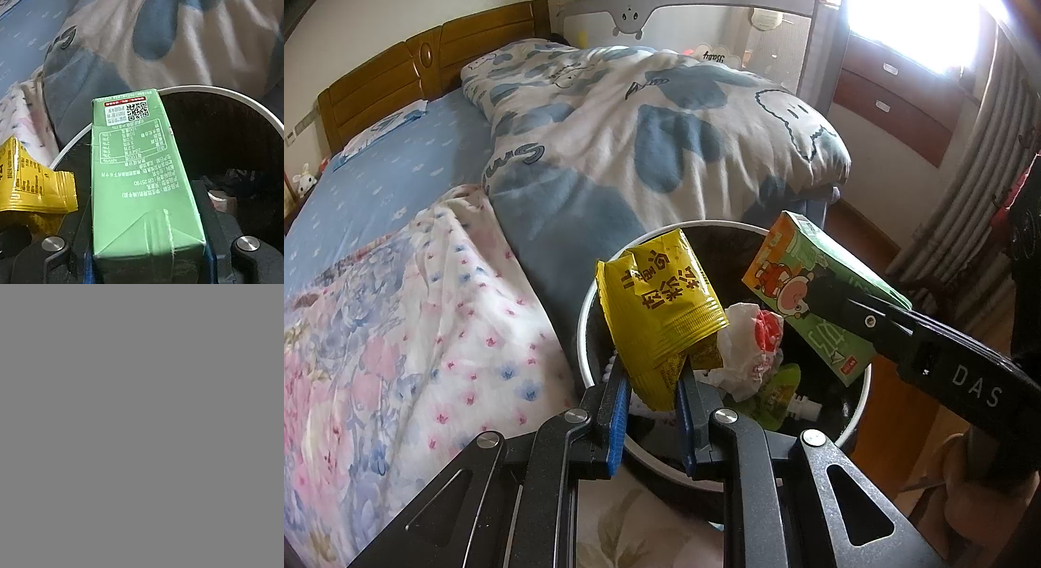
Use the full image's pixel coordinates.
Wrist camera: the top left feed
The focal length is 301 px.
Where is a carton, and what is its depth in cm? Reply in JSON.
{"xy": [140, 179], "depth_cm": 10.0}
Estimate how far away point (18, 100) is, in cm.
42.2
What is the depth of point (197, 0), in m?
0.289
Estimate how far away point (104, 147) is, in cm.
11.4
